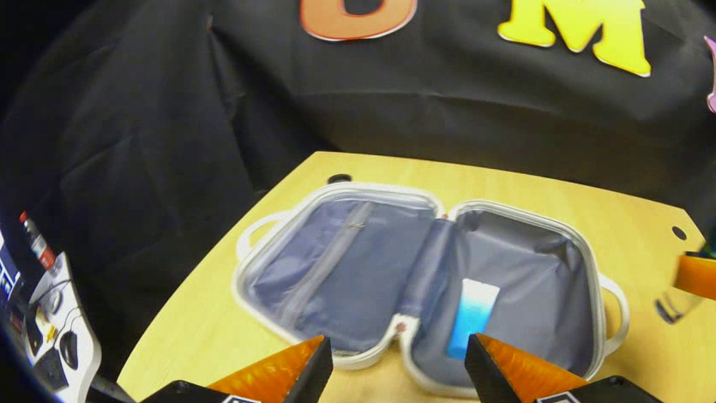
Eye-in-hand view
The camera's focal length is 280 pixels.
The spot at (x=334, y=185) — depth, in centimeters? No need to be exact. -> 43 cm
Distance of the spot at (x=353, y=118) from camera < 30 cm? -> no
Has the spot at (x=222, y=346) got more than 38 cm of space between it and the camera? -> no
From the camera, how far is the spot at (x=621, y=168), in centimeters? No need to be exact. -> 41 cm
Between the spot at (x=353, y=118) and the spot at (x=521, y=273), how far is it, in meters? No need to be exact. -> 0.52 m
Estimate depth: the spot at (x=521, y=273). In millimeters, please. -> 314 mm
